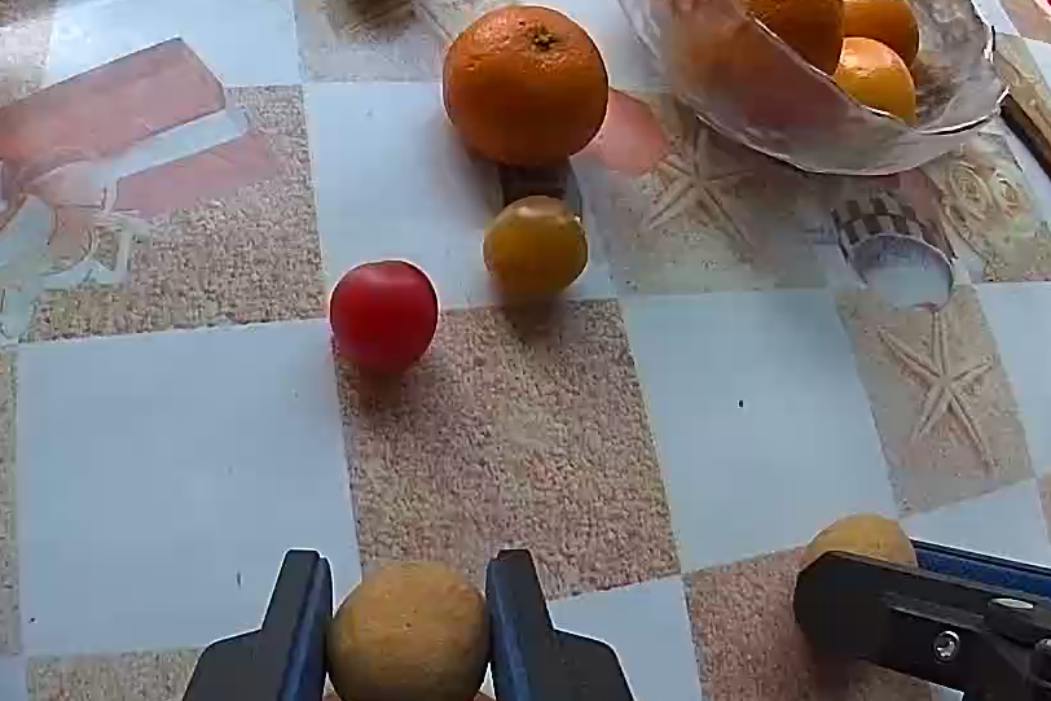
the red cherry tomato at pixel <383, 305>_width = 2 centimeters.
